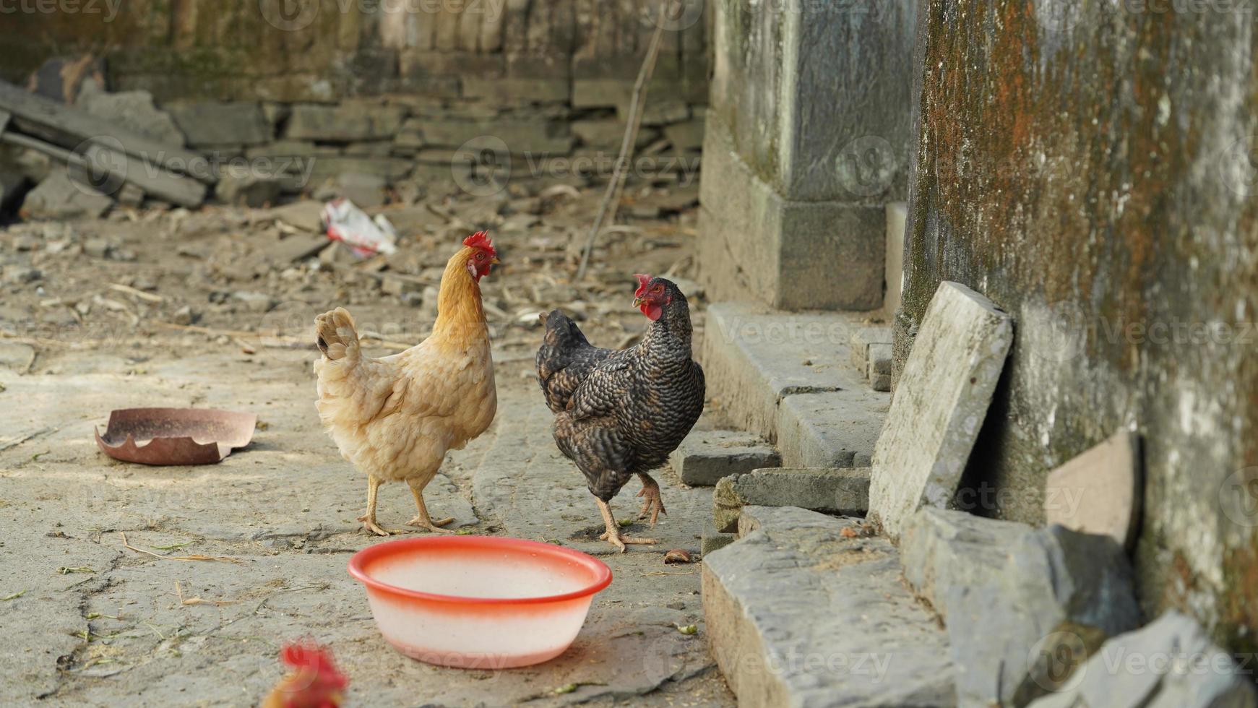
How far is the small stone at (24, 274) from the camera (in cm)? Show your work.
Edge pixels: (3, 273), (42, 277)
Physical size ≈ 23.8 cm
Size in pixels = √((42 − 3)² + (277 − 273)²) = 39 px
Focal length ≈ 1250 px
Distance from the camera = focal length × physical size ÷ size in pixels = 1250 × 23.8 ÷ 39 = 762.8 cm
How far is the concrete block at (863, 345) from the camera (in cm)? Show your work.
Edge pixels: (864, 325), (864, 372)
Physical size ≈ 18.2 cm
Size in pixels = 372 − 325 = 47 px
Distance from the camera = focal length × physical size ÷ size in pixels = 1250 × 18.2 ÷ 47 = 484.0 cm
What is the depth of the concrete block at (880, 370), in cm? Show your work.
Edge pixels: (880, 343), (878, 391)
Physical size ≈ 17.5 cm
Size in pixels = √((880 − 878)² + (391 − 343)²) = 48 px
Distance from the camera = focal length × physical size ÷ size in pixels = 1250 × 17.5 ÷ 48 = 455.7 cm
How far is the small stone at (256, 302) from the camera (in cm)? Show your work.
Edge pixels: (232, 297), (275, 302)
Physical size ≈ 25.9 cm
Size in pixels = √((275 − 232)² + (302 − 297)²) = 43 px
Distance from the camera = focal length × physical size ÷ size in pixels = 1250 × 25.9 ÷ 43 = 752.9 cm
